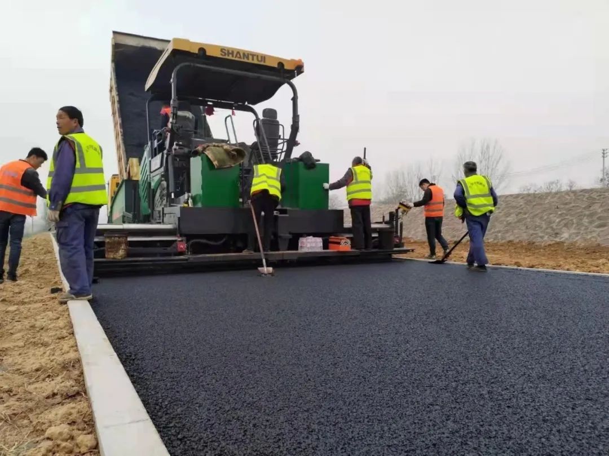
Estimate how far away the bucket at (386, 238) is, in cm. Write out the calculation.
Endpoints: (386, 228), (386, 249)
Real span ≈ 31.5 cm
Apparent span = 249 - 228 = 21 px
Focal length ≈ 430 px
Distance = focal length · real span / apparent span = 430 · 31.5 / 21 = 645.0 cm
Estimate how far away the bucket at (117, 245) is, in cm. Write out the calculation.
Endpoints: (116, 234), (116, 259)
Real span ≈ 26.2 cm
Apparent span = 259 - 234 = 25 px
Distance = focal length · real span / apparent span = 430 · 26.2 / 25 = 450.6 cm
